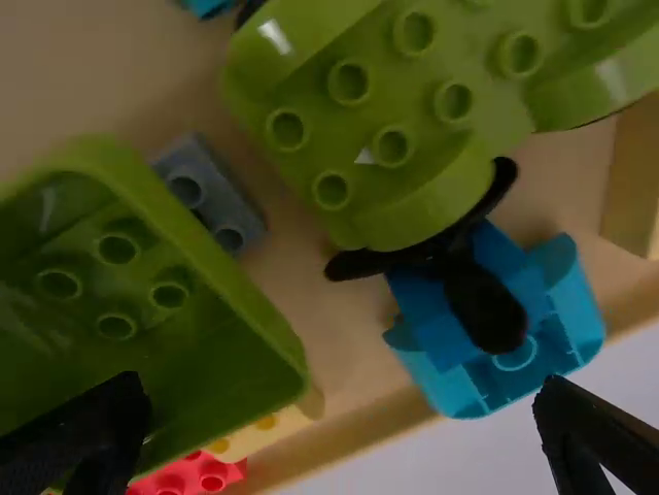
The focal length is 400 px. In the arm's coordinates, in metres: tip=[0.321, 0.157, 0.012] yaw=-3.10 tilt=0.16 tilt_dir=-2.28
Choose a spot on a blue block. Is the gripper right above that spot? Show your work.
Blue block: pixel (428, 322)
Going straight down, the gripper lands at: (327, 322)
Offset right in the picture ≈ 0.021 m
Offset up in the picture ≈ 0.017 m
Picture right, in the arm's axes = (cos(yaw), sin(yaw)) = (cos(-3.10), sin(-3.10)) = (-0.999, -0.042)
Picture up, in the arm's axes = (-sin(yaw), cos(yaw)) = (0.042, -0.999)
Move = offset right × picture right + offset up × picture up = 0.021 × (-0.999, -0.042) + 0.017 × (0.042, -0.999) = (-0.020, -0.018) m
Target = tip + move = (0.321, 0.157) + (-0.020, -0.018) = (0.301, 0.139) m
Distance to move = √((-0.020)² + (-0.018)²) = 0.027 m
Lined up (within 0.02 m)? 0.027 ≥ 0.02, so no
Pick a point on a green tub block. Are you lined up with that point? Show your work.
Green tub block: pixel (217, 341)
Going straight down, the gripper lands at: (327, 322)
Offset right in the picture ≈ -0.031 m
Offset up in the picture ≈ 0.007 m, ignoring height (the point only appears below the landing spot because of the viewpoint)
Picture right, in the arm's axes = (cos(yaw), sin(yaw)) = (cos(-3.10), sin(-3.10)) = (-0.999, -0.042)
Picture up, in the arm's axes = (-sin(yaw), cos(yaw)) = (0.042, -0.999)
Move = offset right × picture right + offset up × picture up = -0.031 × (-0.999, -0.042) + 0.007 × (0.042, -0.999) = (0.031, -0.006) m
Target = tip + move = (0.321, 0.157) + (0.031, -0.006) = (0.352, 0.151) m
Distance to move = √(0.031² + (-0.006)²) = 0.032 m
Lined up (within 0.02 m)? 0.032 ≥ 0.02, so no
